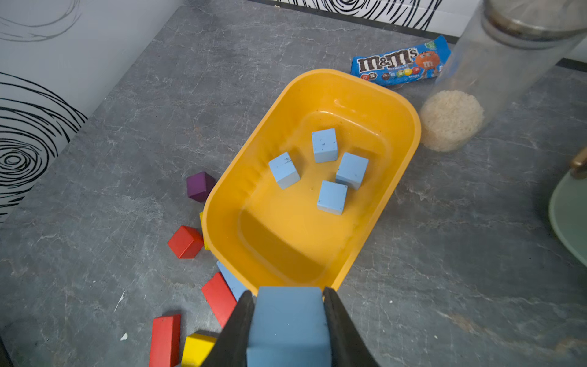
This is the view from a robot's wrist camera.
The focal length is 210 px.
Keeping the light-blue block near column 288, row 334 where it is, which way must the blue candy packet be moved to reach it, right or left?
left
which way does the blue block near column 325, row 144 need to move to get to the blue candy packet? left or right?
right
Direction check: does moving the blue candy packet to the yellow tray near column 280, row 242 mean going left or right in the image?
left
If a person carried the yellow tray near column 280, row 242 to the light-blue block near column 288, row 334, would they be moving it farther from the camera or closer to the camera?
closer
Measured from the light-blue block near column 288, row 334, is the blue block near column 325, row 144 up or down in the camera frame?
up
